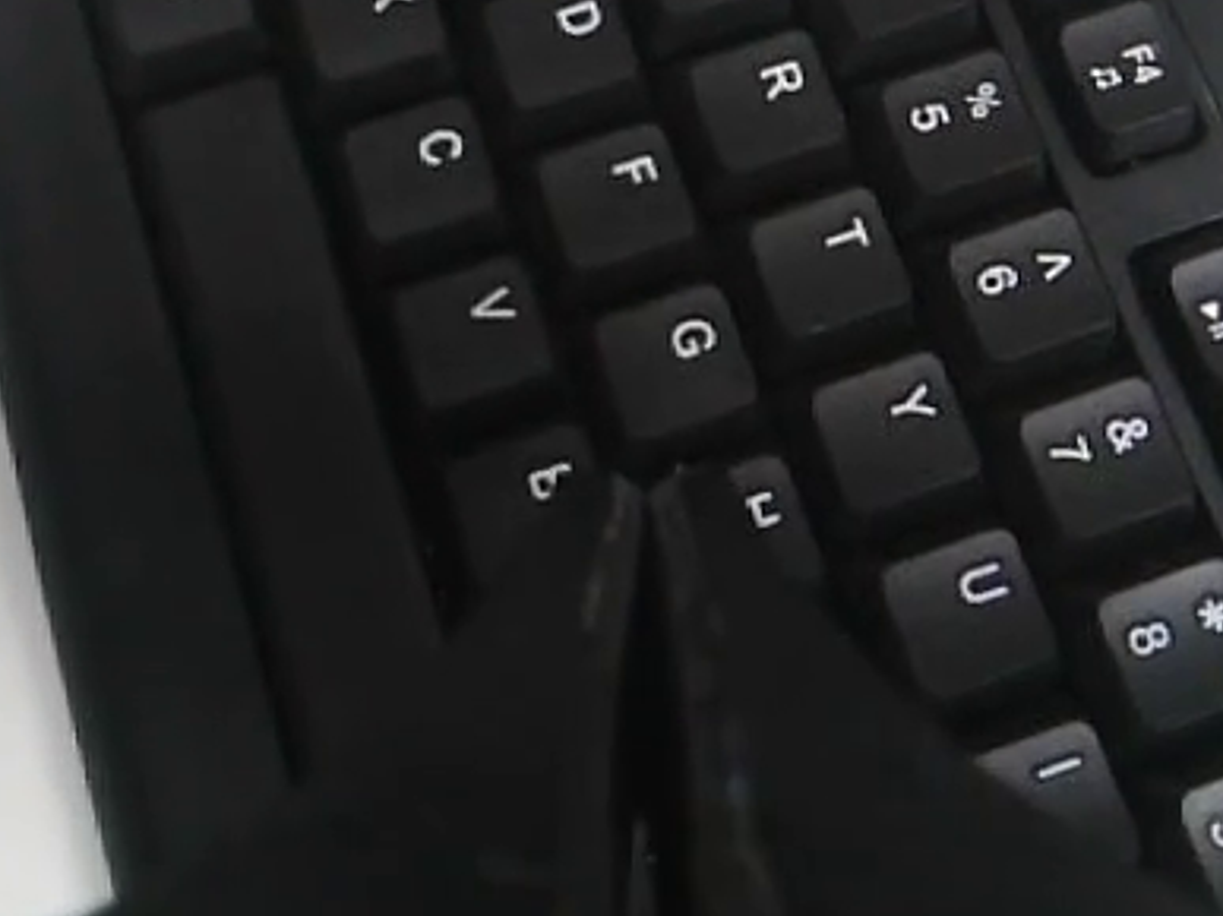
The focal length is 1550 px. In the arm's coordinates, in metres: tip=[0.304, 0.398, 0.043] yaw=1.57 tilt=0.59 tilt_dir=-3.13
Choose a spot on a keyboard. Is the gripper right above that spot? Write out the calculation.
Keyboard: pixel (567, 11)
Going straight down, the gripper lands at: (632, 652)
Error right in the image ≈ -0.009 m
Error up in the image ≈ 0.069 m
Image right, in the arm's axes = (cos(yaw), sin(yaw)) = (cos(1.57), sin(1.57)) = (0.001, 1.000)
Image up, in the arm's axes = (-sin(yaw), cos(yaw)) = (-1.000, 0.001)
Move = error right * image right + error up * image up = -0.009 * (0.001, 1.000) + 0.069 * (-1.000, 0.001) = (-0.069, -0.009) m
New position = tip + move = (0.304, 0.398) + (-0.069, -0.009) = (0.235, 0.389) m
Distance to move = sqrt((-0.069)^2 + (-0.009)^2) = 0.070 m
Lined up (within 0.02 m)? 0.070 >= 0.02, so no
